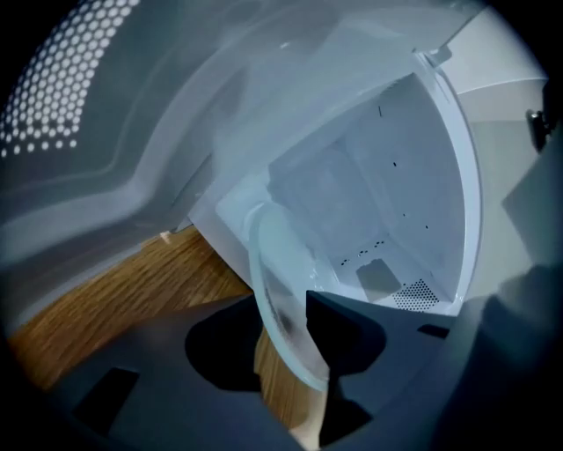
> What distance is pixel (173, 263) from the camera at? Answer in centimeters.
Around 8.3 centimetres.
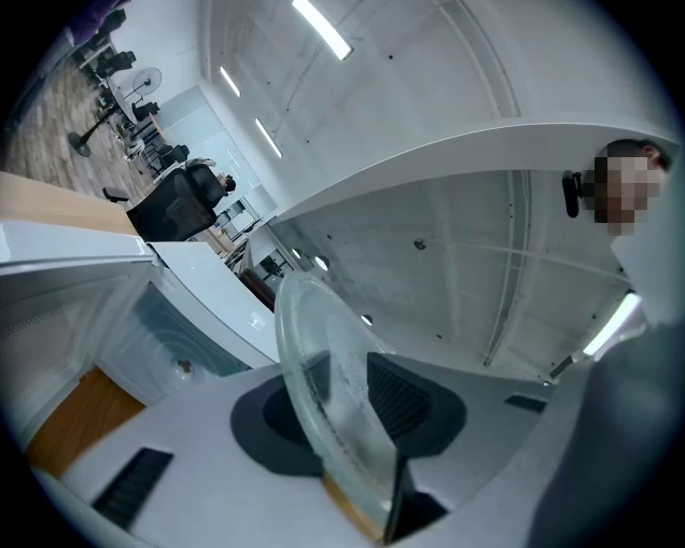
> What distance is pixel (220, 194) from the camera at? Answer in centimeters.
Around 92.4 centimetres.
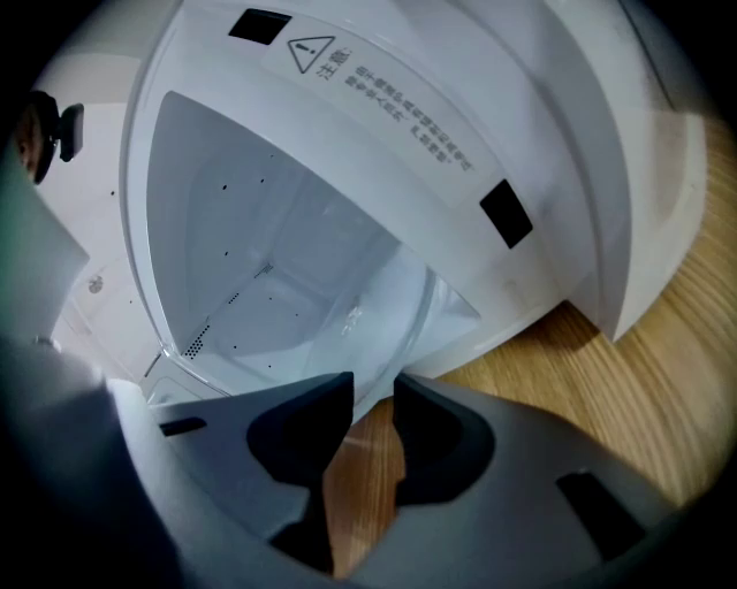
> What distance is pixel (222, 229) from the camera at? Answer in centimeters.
Around 16.2 centimetres.
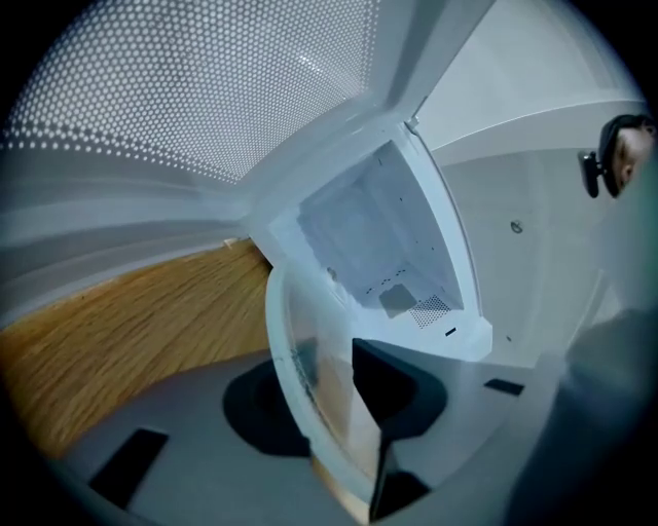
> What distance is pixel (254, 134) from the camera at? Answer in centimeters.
Around 6.5 centimetres.
